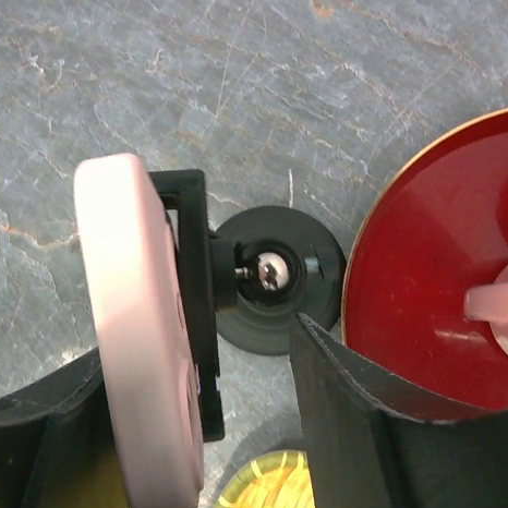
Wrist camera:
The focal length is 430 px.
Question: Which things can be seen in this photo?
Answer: A pale pink slab, a black mount with a round base, a shiny red round item, something yellow at the bottom edge, and dark gripper fingers.

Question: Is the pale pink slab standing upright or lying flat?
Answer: It is standing upright on its edge.

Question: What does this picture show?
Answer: It is a view from above of dark gripper fingers reaching around a pink slab on a black stand, with a red round item beside it on a grey veined surface.

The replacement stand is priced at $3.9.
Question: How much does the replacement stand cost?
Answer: $3.9

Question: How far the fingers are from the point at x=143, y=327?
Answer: Around 7.5 cm

